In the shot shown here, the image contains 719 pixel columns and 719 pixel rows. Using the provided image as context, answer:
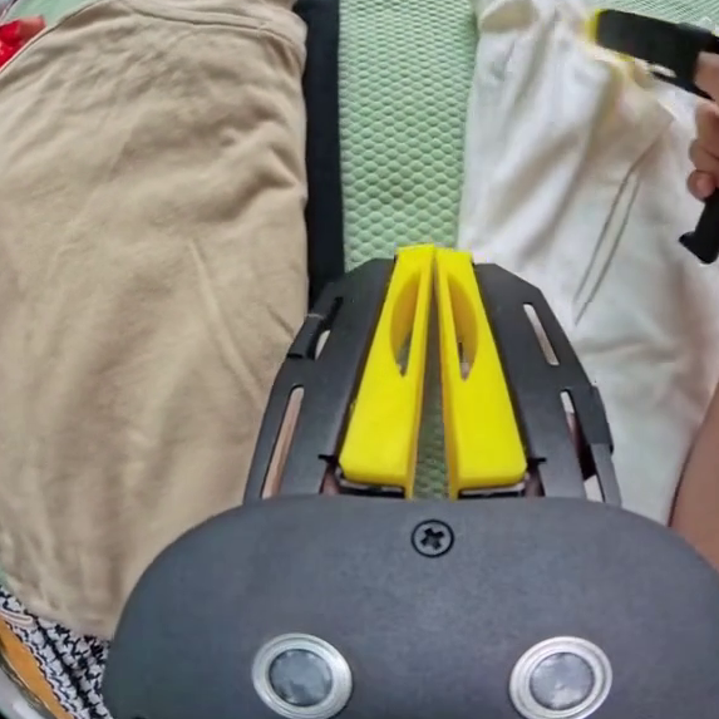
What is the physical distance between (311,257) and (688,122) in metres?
0.345

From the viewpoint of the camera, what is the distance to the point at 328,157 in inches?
7.18

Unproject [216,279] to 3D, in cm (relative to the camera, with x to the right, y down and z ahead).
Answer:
(-6.8, -3.4, 15.9)

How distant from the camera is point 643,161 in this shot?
186 millimetres

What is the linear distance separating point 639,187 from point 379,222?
208 millimetres

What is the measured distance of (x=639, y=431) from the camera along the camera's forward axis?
210mm

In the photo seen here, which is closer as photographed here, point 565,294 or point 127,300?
point 127,300

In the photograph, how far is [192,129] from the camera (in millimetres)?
148

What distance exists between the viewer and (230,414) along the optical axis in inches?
6.39

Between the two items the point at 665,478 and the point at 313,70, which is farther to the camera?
the point at 665,478

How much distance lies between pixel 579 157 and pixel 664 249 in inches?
4.02

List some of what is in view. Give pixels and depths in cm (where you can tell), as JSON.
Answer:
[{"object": "tan shirt", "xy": [95, 250]}, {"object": "white short sleeve", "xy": [585, 212], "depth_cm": 19.8}, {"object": "black garment", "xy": [319, 126], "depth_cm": 17.9}]

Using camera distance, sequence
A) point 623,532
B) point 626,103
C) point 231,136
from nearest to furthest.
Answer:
point 623,532, point 231,136, point 626,103

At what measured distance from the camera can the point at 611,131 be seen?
18.2cm

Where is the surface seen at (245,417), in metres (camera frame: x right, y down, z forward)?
(-0.053, 0.028, 0.163)

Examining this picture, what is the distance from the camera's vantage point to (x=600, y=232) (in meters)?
0.198

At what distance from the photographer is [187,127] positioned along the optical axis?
148mm

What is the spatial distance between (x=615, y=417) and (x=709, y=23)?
1.593ft
